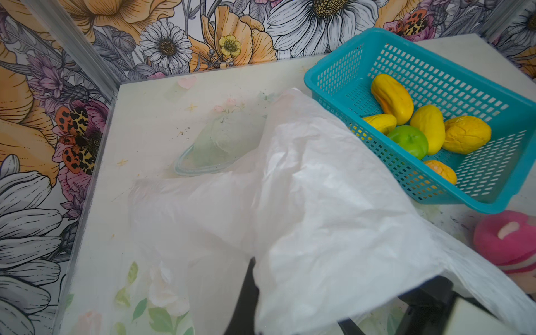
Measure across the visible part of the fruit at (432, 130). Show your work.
Actual size ≈ 8.8 cm
Edges: (419, 108), (441, 146)
Size in pixels = sqrt((441 - 419)^2 + (146 - 108)^2) = 44 px
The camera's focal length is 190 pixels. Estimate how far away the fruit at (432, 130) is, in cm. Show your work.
Depth = focal length * actual size / size in pixels = 190 * 8.8 / 44 = 38.0 cm
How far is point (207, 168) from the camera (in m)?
0.406
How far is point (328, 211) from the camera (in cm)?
6.9
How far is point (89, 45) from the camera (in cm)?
46.8
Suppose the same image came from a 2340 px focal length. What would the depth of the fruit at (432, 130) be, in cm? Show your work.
Depth = focal length * actual size / size in pixels = 2340 * 8.8 / 44 = 468.0 cm
